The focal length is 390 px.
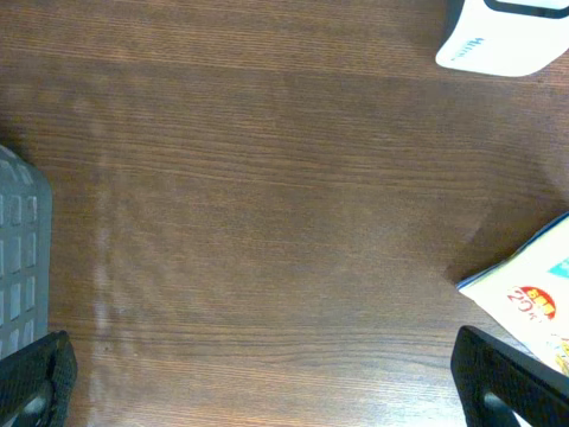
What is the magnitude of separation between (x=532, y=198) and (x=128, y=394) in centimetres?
43.0

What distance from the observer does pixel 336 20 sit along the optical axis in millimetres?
359

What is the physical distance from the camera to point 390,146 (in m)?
0.36

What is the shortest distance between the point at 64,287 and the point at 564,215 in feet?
1.56

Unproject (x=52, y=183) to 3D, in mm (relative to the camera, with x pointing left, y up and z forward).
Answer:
(226, 29, 363)

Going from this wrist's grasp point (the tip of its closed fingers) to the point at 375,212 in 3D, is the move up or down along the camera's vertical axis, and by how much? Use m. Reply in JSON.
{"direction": "up", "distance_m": 0.035}

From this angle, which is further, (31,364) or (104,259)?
(104,259)

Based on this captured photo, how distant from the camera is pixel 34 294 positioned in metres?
0.33

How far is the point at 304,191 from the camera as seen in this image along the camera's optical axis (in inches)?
14.35

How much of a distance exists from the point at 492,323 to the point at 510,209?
4.27 inches

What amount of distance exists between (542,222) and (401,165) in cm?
14.2

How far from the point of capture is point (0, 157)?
0.937ft

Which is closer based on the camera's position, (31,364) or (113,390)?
(31,364)

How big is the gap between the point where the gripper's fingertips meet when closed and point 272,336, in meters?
0.29

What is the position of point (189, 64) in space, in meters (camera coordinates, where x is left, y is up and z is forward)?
(0.090, 0.141, 0.360)

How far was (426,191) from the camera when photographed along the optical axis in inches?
14.38

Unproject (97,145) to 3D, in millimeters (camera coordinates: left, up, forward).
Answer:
(180, 66, 362)

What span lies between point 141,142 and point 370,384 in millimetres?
319

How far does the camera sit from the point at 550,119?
0.36 metres

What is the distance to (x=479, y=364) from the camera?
0.08 m

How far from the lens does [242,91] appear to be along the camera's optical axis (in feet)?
1.18

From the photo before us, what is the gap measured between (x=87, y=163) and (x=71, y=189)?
0.097 ft

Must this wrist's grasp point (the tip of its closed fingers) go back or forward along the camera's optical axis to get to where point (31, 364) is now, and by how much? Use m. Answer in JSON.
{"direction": "back", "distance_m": 0.017}

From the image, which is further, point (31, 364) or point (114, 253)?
point (114, 253)

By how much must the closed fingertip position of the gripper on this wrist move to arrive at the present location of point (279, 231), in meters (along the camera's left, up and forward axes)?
(0.000, 0.017, 0.271)
